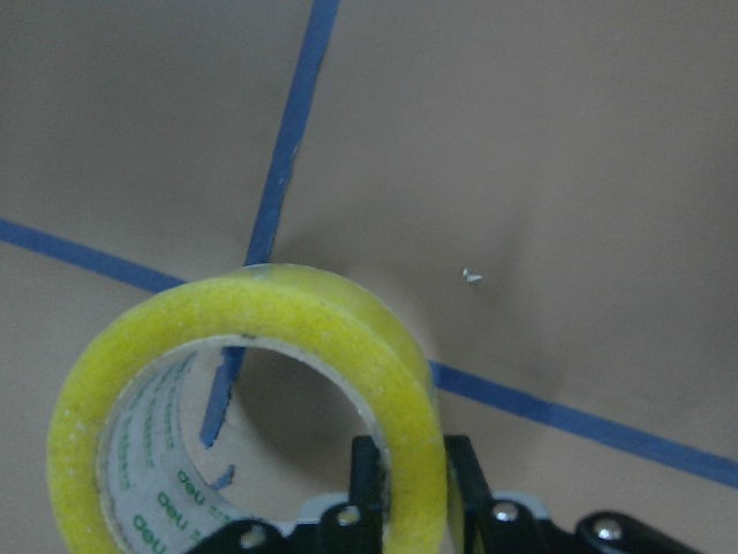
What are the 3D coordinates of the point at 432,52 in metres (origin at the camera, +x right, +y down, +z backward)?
(0.024, -0.085, -0.202)

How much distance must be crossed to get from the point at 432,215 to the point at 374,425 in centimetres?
9.5

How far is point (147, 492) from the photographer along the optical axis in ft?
0.604

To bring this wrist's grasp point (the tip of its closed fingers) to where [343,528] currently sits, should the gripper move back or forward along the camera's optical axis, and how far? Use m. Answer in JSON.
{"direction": "back", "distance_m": 0.051}

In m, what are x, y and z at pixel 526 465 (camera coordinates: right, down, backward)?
(0.061, 0.073, -0.208)

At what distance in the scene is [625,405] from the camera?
203 millimetres

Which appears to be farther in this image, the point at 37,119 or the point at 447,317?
the point at 37,119

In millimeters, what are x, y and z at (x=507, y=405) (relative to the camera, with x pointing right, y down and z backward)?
(54, 50, -210)

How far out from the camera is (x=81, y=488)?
6.23 inches

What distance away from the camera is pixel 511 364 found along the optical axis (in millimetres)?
208

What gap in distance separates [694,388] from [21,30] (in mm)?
310

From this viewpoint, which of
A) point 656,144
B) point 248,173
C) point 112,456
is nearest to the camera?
point 112,456

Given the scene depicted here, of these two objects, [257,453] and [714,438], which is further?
[257,453]

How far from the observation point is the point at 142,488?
182 mm

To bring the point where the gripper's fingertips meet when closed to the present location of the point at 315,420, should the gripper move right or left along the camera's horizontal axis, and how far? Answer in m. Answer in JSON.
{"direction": "left", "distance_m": 0.035}

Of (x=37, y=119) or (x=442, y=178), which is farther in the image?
(x=37, y=119)

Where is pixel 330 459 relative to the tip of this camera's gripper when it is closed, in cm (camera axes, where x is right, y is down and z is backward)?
(-2.9, 1.8, -6.4)

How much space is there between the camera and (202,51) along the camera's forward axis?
0.216 meters

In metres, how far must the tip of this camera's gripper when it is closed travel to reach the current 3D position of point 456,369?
0.060

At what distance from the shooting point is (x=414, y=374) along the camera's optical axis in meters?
0.143

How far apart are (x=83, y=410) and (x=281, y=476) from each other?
0.326 feet

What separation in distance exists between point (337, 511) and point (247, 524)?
0.063 ft

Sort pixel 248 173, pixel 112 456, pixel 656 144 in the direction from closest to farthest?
pixel 112 456
pixel 656 144
pixel 248 173

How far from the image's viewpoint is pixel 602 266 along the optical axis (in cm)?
19.9

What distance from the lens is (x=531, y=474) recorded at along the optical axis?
20.8cm

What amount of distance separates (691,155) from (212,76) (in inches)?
7.26

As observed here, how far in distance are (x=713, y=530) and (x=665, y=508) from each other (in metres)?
0.019
